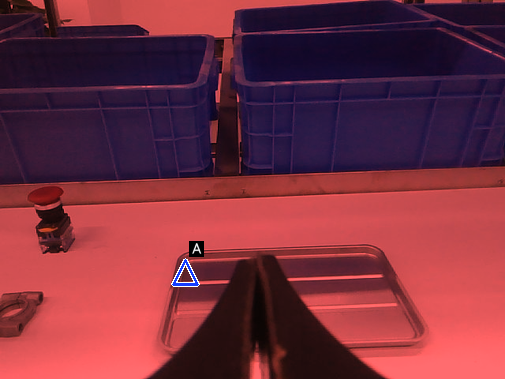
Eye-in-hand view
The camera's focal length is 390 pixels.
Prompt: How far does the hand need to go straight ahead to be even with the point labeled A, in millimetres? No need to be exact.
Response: 275 millimeters

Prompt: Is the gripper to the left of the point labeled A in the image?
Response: no

